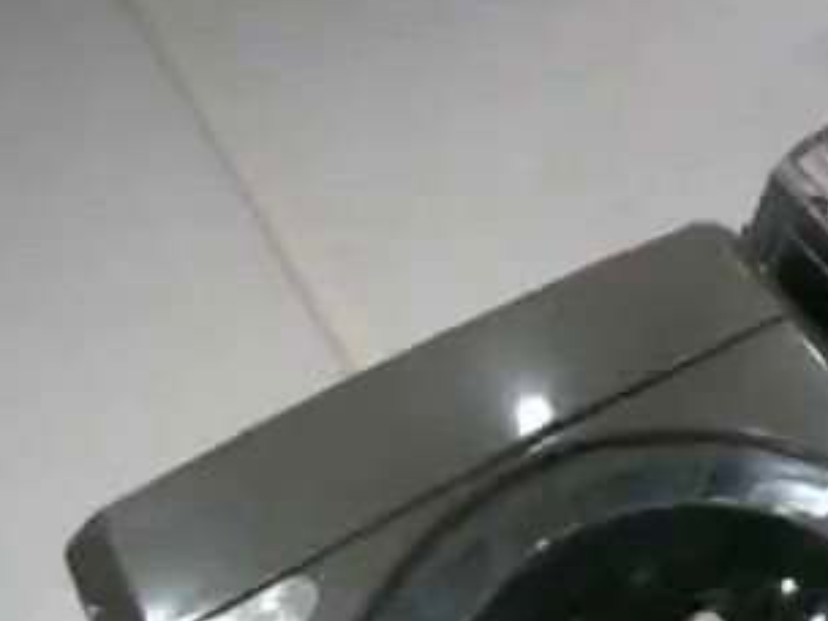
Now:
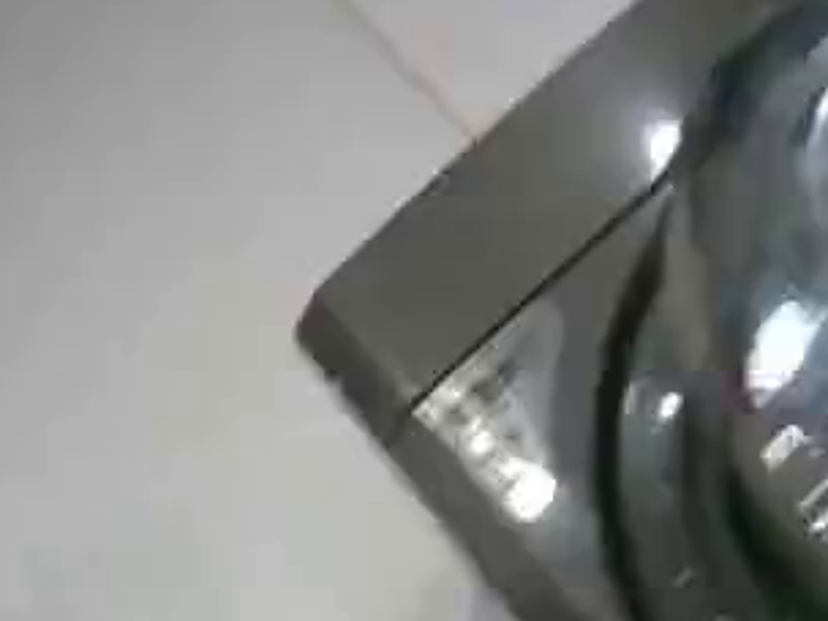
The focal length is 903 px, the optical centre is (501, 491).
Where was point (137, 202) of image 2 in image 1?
[12, 355]
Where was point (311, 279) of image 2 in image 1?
[161, 468]
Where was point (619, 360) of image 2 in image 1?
out of view
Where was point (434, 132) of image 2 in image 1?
[317, 362]
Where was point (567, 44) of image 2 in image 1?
[457, 317]
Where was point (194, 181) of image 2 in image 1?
[75, 349]
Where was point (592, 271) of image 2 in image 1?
[361, 557]
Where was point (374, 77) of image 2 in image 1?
[275, 300]
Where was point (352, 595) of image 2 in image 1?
out of view
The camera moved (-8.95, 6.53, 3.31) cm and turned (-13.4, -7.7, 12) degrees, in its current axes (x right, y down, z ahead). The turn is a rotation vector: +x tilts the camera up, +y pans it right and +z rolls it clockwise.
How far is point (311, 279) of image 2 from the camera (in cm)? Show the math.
In image 1: (161, 468)
Lens distortion: small
Corrected for the turn = (161, 468) rotated by (13.4, 7.7, -12) degrees = (267, 317)
Parallax in x = 267 − 311 = -44 px
Pixels from centre = 267 − 501 = -234 px
Depth = (focal length × move right − pixels from centre × move ahead) / parallax = (903 × (-8.95) − (-234) × 3.31) / (-44) = (-8081.85 − (-774.54)) / (-44) = -7307.31 / (-44) = 166.1 cm
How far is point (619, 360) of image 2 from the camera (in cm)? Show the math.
In image 1: out of view, so can't triangulate
Depth ≈ 67.6 cm
